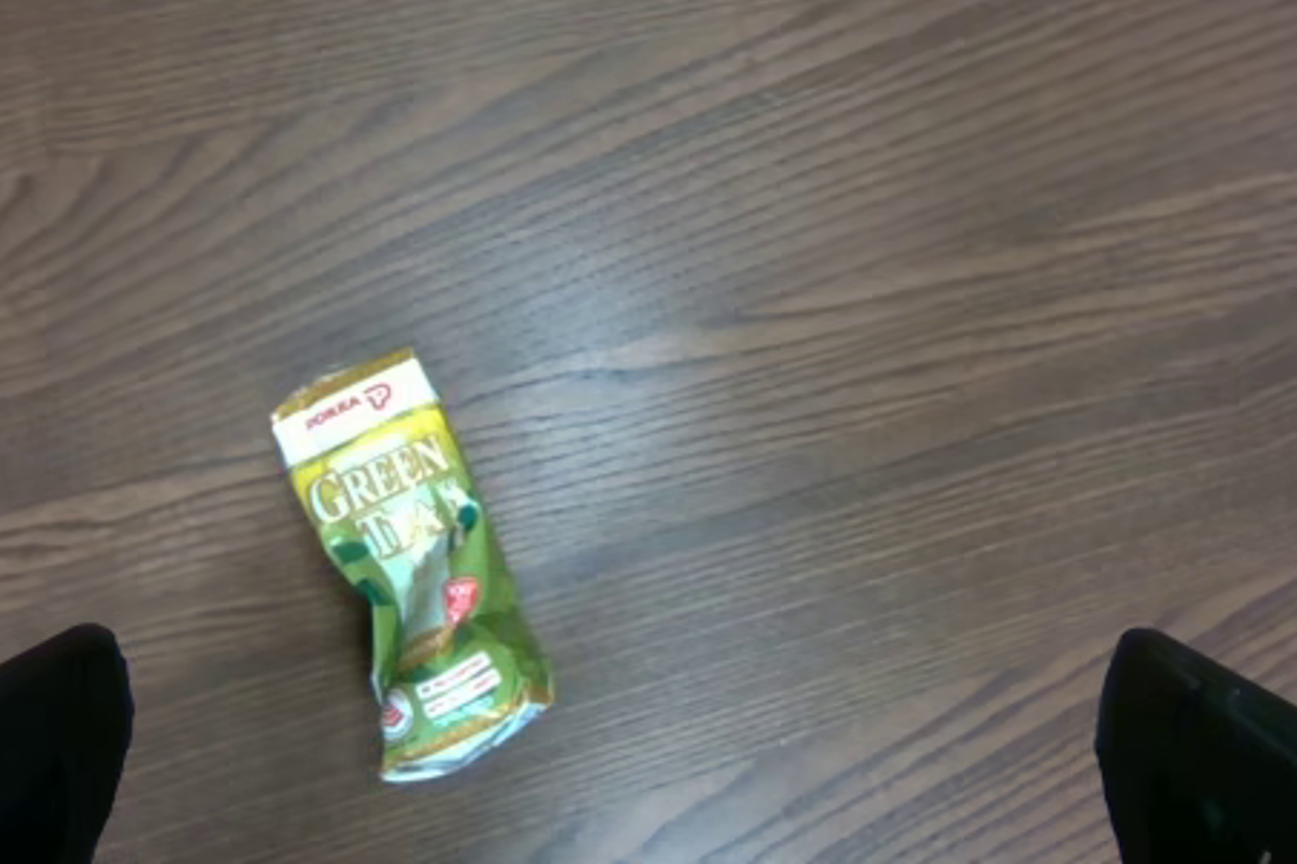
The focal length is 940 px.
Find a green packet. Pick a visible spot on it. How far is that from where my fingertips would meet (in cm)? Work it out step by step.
Where the fingertips would meet: at (591, 680), depth ≈ 9.5 cm
Green packet: at (362, 434), depth ≈ 30.3 cm
Forward = object depth − fingertip depth = 30.3 − 9.5 = 20.8 cm
Right of the fingertips ≈ -7.6 cm
Down from the fingertips ≈ -0.6 cm
Total distance = √(forward² + right² + down²) = √(20.8² + (-7.6)² + (-0.6)²) = 22.2 cm
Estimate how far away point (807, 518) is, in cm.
36.4
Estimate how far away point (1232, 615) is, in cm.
38.0
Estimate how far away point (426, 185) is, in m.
0.363
